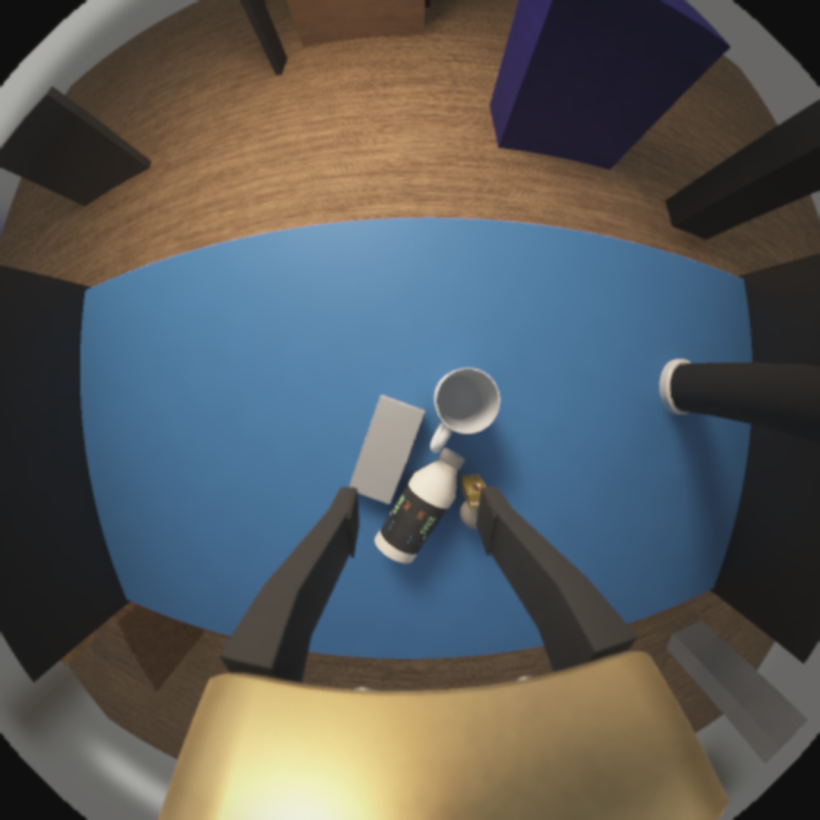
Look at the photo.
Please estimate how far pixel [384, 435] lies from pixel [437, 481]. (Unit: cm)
9
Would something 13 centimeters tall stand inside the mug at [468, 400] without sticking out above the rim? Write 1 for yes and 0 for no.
0
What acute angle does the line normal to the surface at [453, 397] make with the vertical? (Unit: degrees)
0
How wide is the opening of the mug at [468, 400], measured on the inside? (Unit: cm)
7
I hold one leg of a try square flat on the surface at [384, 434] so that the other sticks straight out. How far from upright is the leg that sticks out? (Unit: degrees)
0
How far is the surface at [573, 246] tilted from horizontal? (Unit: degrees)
0
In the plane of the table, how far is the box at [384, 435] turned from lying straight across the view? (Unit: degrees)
70
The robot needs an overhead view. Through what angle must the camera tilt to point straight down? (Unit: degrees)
5
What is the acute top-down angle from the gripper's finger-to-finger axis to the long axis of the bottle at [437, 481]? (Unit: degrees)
61
